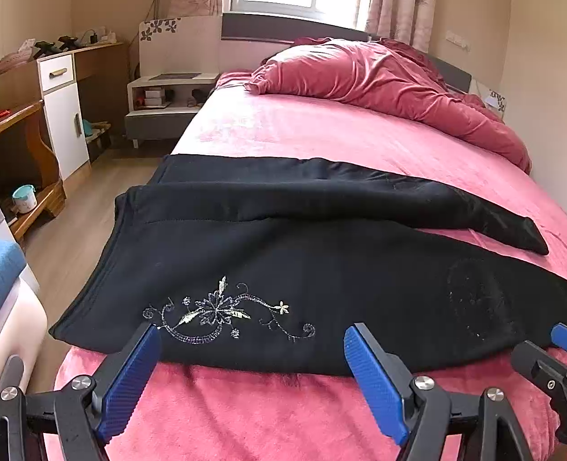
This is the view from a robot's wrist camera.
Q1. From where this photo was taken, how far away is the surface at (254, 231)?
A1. ~13 inches

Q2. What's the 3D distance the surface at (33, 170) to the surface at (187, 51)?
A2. ~46 inches

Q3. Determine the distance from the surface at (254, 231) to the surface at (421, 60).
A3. ~76 inches

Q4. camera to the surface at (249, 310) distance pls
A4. ~10 inches

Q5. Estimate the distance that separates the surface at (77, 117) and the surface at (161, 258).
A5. ~53 inches

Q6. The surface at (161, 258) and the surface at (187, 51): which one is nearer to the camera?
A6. the surface at (161, 258)

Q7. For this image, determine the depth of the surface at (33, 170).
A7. ~33 inches

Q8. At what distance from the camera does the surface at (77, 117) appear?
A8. ~42 inches

